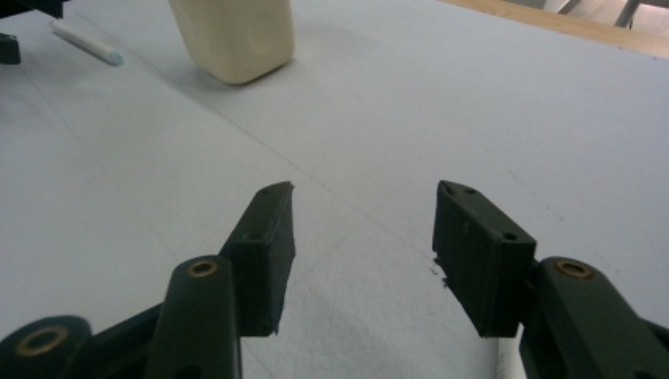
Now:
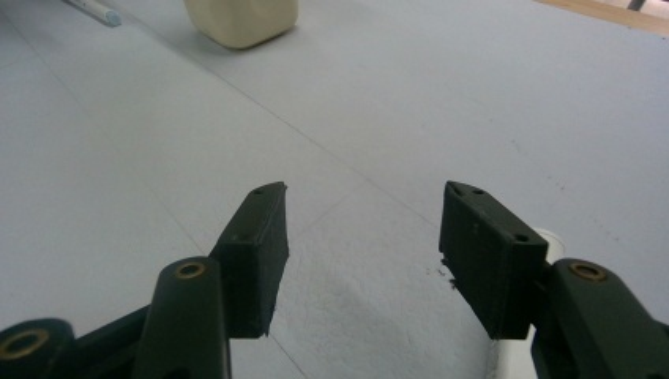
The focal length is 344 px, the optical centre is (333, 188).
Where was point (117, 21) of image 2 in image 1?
[120, 60]
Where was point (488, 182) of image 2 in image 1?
hidden
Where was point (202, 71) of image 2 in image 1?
[203, 109]
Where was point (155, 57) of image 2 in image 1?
[156, 95]
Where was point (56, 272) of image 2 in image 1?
hidden
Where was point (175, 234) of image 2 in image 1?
hidden
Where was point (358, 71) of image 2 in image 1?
[355, 103]
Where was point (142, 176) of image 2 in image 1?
[147, 219]
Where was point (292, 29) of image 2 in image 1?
[290, 61]
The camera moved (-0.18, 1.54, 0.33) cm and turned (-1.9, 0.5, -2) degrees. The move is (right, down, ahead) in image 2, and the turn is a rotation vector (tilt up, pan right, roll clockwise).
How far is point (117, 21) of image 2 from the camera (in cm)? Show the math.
Same point in image 1: (120, 60)
Lens distortion: small
With the camera's turn undone = (120, 60) rotated by (1.9, -0.5, 2) degrees = (118, 39)
Shift in y = 39 − 21 = 18 px
Pixels from centre = 39 − 188 = -149 px
Depth = (focal length × move down − pixels from centre × move ahead) ÷ shift = (344 × 1.54 − (-149) × 0.33) ÷ 18 = (529.76 − (-49.17)) ÷ 18 = 578.93 ÷ 18 = 32.2 cm
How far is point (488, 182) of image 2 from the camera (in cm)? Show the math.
Same point in image 1: hidden, so can't triangulate
Depth by eye ≈ 19.2 cm
